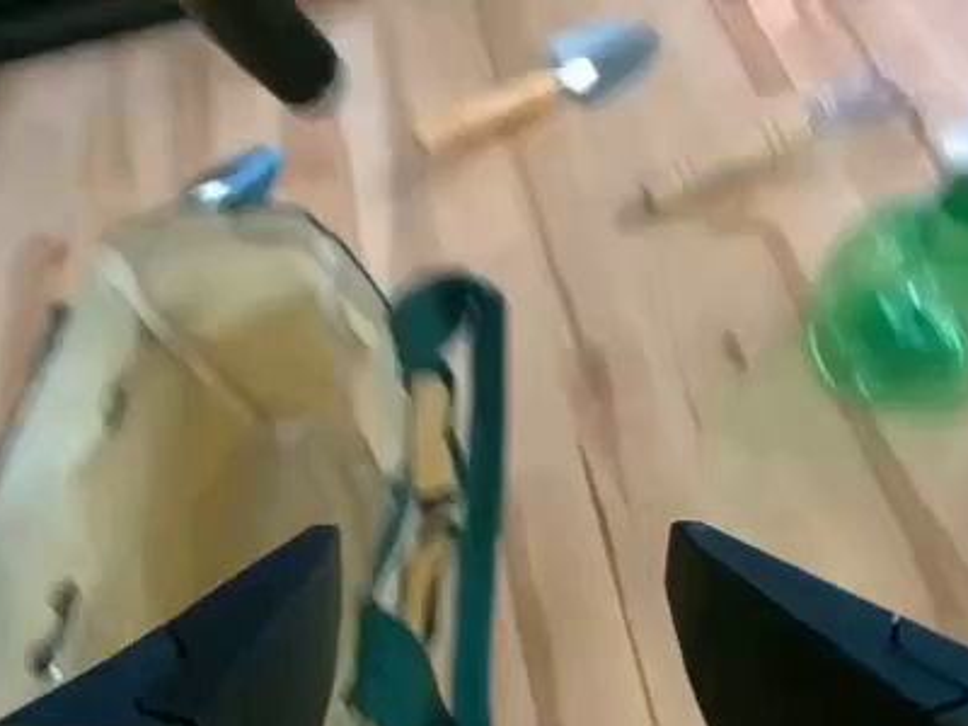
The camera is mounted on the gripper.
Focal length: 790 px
Question: If the camera wanted to lean toward the bag @ (199, 485), which way would it lean, left or right?
A. right
B. left
Answer: B. left

Question: Suppose the image were accidentally flipped horizontally. Would the trowel @ (521, 90) then show up to the right or left of the fork @ (768, 148)?
A. right
B. left
Answer: A. right

Question: If the fork @ (768, 148) rolls and bumps the trowel @ (521, 90), does the trowel @ (521, 90) get pushed right or left as the camera sees it?
A. right
B. left
Answer: B. left

Question: Suppose I mirror this picture across its vertical axis. Would the bag @ (199, 485) then appear on the left or right?
A. right
B. left
Answer: A. right

